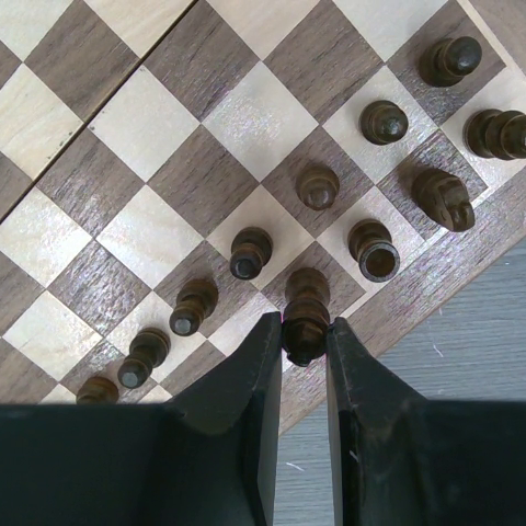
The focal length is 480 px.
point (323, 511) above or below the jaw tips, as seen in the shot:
Below.
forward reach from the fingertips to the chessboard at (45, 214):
0.05 m.
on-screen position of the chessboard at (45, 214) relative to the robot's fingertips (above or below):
Above.
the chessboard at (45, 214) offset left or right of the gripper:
Left 0.10 m.
